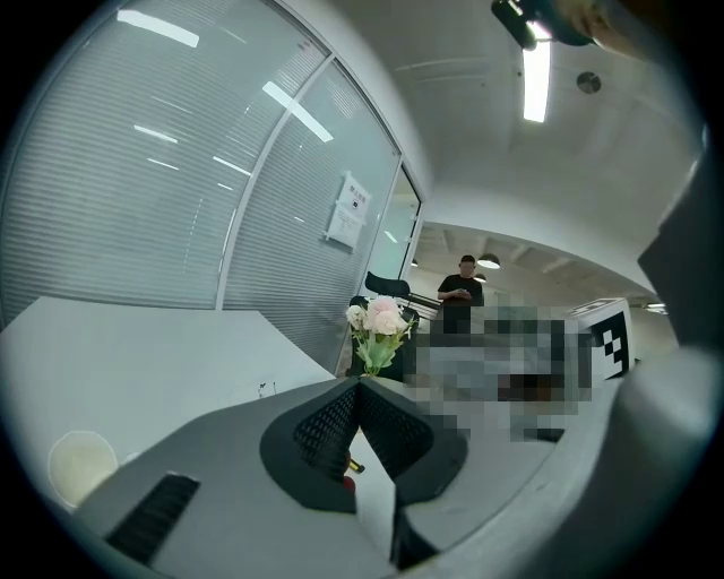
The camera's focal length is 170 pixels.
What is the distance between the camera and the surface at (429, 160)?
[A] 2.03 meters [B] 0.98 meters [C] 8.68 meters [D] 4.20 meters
A
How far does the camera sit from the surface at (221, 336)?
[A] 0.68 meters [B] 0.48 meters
B
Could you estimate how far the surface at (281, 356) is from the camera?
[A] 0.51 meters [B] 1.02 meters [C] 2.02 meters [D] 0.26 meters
A
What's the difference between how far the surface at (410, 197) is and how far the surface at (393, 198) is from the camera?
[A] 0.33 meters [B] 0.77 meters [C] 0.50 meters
A
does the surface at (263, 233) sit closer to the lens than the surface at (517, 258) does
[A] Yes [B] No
A
